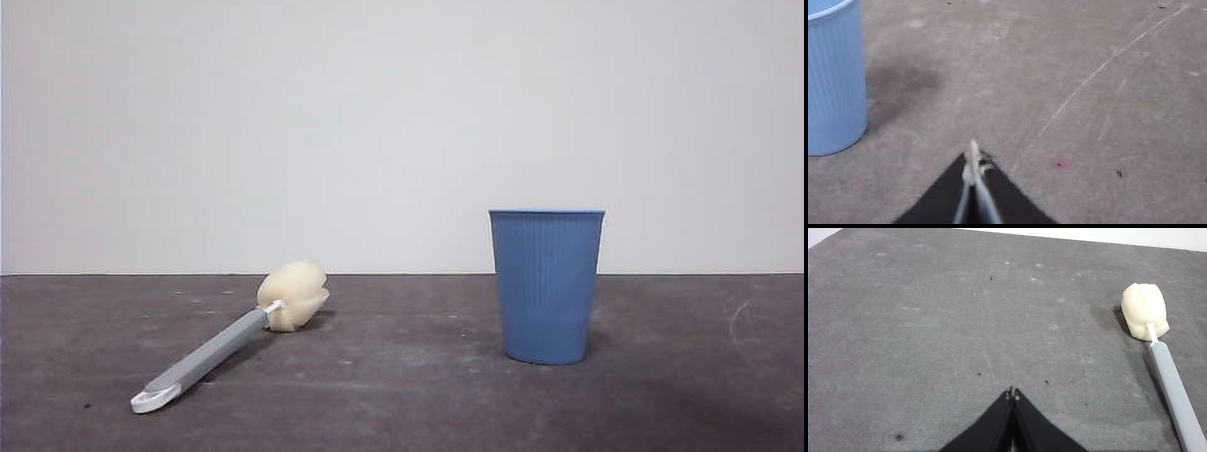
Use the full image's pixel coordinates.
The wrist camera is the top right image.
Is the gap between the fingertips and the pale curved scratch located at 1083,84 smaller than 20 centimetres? No
